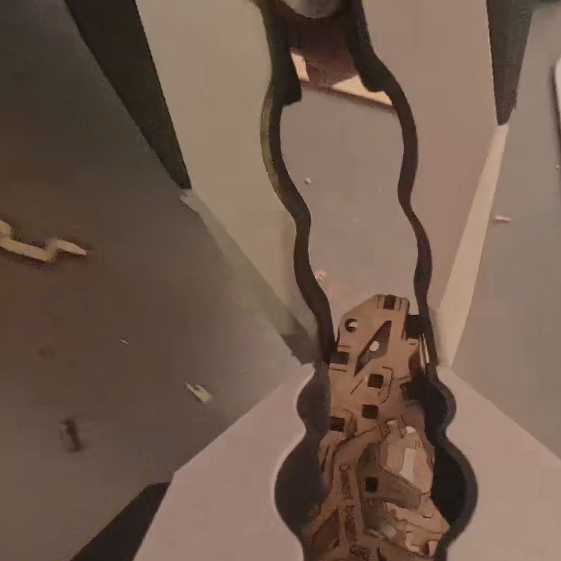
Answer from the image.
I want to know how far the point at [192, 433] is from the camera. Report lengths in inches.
~7.9 inches.
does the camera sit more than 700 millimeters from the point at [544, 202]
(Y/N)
N.
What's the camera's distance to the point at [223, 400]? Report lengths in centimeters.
~20.9 centimeters.
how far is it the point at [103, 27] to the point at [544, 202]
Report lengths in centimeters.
~25.8 centimeters.
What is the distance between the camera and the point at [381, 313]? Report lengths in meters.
~0.146 meters.
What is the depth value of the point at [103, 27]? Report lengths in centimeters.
~14.0 centimeters.
